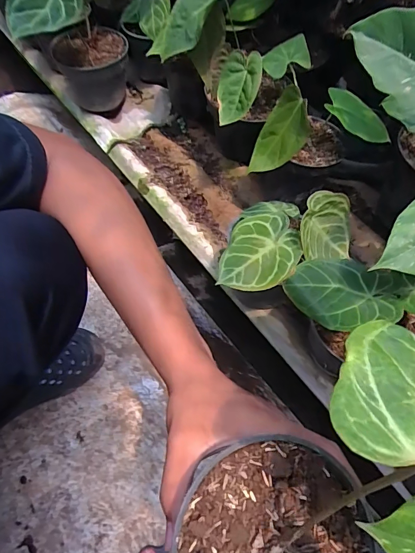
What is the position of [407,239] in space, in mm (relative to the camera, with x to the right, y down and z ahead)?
(145, -27, 278)

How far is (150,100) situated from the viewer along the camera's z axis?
766mm

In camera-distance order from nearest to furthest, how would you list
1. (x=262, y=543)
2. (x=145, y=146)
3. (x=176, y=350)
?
1. (x=262, y=543)
2. (x=176, y=350)
3. (x=145, y=146)

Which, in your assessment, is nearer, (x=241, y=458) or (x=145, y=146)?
(x=241, y=458)

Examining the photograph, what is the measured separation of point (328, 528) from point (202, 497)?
0.268 feet

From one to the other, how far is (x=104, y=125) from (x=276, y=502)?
2.250ft

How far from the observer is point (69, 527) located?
1.898 ft

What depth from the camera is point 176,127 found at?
725 millimetres

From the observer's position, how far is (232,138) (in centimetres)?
66.0

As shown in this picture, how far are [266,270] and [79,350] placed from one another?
1.321 ft

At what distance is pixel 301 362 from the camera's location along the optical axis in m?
0.509

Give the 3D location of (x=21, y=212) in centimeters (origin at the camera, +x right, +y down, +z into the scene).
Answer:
(-15.3, -5.3, 31.5)

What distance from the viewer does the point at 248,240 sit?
0.425m

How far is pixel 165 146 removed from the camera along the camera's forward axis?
714mm

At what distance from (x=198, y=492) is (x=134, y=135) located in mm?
648

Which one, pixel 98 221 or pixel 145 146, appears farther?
pixel 145 146

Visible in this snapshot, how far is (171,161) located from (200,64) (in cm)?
17.1

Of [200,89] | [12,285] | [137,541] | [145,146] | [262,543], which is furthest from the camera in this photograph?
[145,146]

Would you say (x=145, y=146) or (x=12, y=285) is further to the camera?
(x=145, y=146)

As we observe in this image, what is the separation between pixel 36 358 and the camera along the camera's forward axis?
327 mm

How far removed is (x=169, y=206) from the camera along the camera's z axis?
637 mm

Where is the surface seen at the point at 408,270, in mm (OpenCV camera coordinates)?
(145, -4, 276)

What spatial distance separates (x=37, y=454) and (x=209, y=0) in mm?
725
